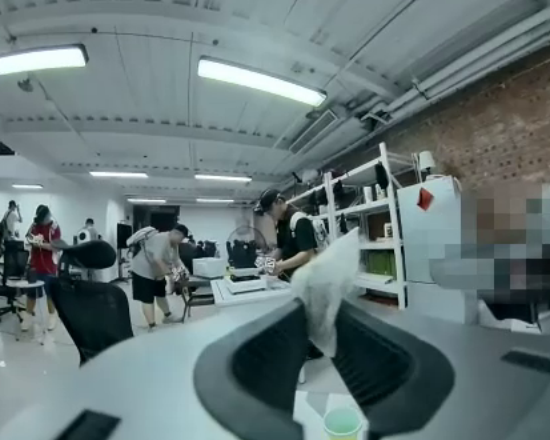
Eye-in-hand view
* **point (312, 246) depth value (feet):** 5
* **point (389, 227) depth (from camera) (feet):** 6
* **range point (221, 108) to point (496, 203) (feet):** 11
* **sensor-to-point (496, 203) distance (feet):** 4
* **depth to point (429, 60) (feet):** 4
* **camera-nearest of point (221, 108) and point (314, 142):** point (221, 108)
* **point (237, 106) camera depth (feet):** 8
